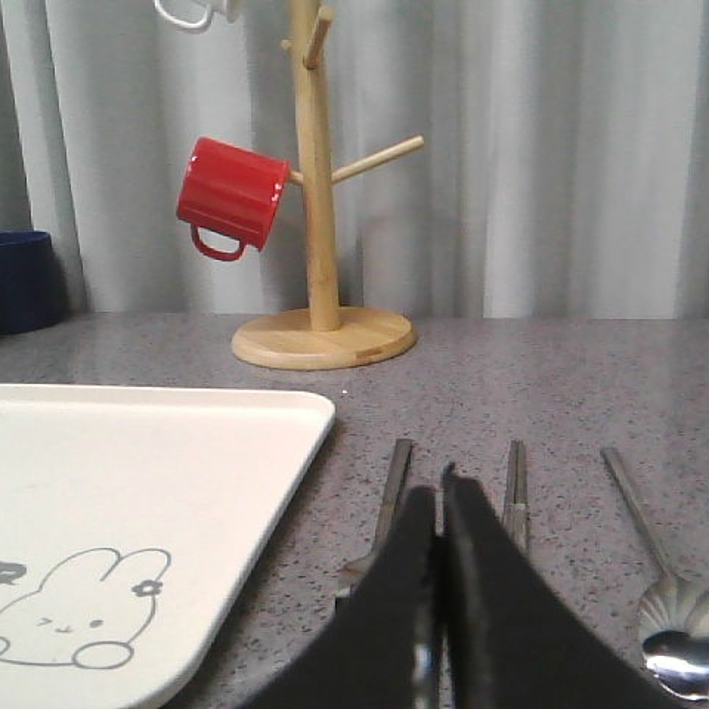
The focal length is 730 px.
<question>If paint floods the photo upward from the bottom, does the spoon at pixel x=686, y=643 stay clear of it longer than the fork at pixel x=392, y=486? Format: JSON</question>
<answer>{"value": "no"}</answer>
<question>If the picture were mirrored vertically, on which side of the fork at pixel x=392, y=486 would the spoon at pixel x=686, y=643 show up, left or right? Format: JSON</question>
<answer>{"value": "right"}</answer>
<question>Someone meant to say 'the right one' of the spoon at pixel x=686, y=643 and the chopsticks at pixel x=517, y=480, as the camera sees them, but said 'the left one' by mistake. Which did they intend, the spoon at pixel x=686, y=643 or the chopsticks at pixel x=517, y=480? Format: JSON</question>
<answer>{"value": "the spoon"}</answer>
<question>Left or right: which direction should I push the tray at pixel x=142, y=474 to widen its gap from the photo's centre line? Format: JSON</question>
<answer>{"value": "left"}</answer>
<question>Scanning this image right to left, as in Arabic, would you reach the chopsticks at pixel x=517, y=480 after or before the centre? Format: JSON</question>
<answer>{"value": "before"}</answer>
